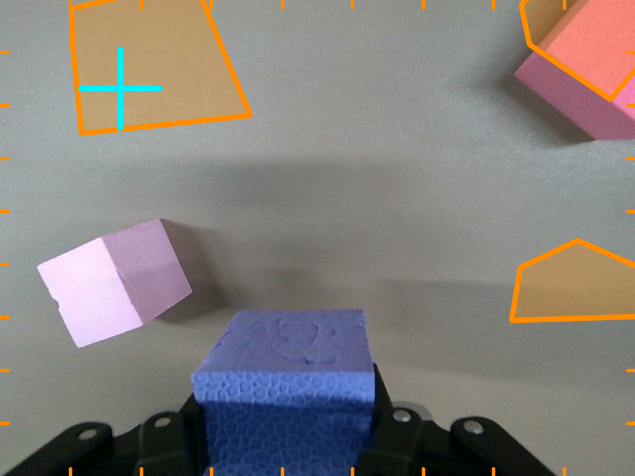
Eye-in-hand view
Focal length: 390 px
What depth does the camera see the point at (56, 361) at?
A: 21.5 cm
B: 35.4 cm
B
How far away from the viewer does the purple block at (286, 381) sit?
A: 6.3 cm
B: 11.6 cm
B
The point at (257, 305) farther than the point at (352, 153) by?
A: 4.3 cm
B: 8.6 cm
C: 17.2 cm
A
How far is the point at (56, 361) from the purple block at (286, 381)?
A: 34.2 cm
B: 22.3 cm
A
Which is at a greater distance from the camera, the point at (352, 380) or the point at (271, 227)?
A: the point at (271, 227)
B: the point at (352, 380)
A
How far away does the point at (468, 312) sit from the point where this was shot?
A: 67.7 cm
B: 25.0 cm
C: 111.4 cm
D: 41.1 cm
B
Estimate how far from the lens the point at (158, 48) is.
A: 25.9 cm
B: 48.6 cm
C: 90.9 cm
A
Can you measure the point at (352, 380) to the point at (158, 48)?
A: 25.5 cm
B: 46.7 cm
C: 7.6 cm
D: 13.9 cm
A
